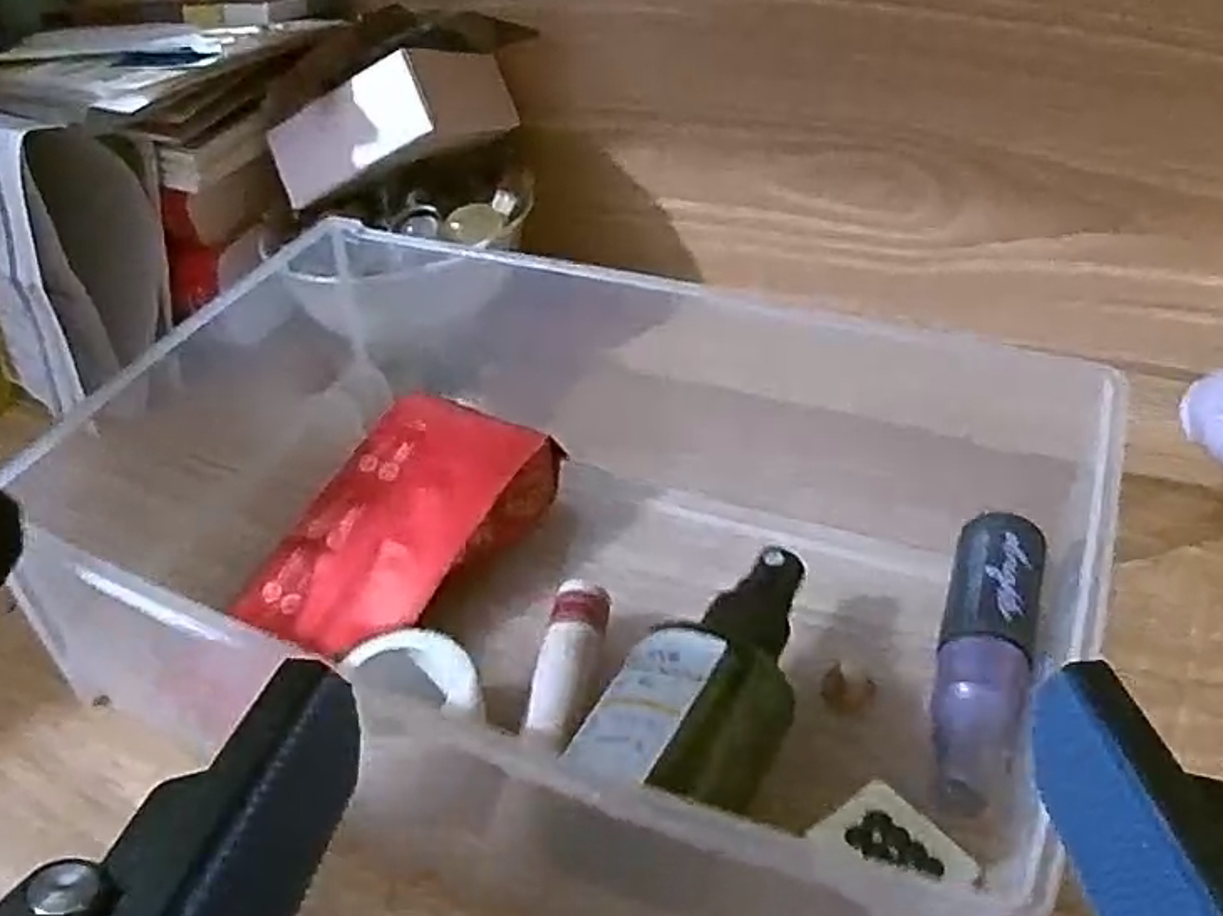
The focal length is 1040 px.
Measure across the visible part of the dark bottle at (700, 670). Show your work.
Actual span ≈ 3.9 cm
Opposite edges: (640, 640), (793, 717)
Span in the image = √((793 − 640)² + (717 − 640)²) = 171 px
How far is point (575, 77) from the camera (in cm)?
39.9
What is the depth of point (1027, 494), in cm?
28.6
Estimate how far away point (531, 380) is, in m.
0.334
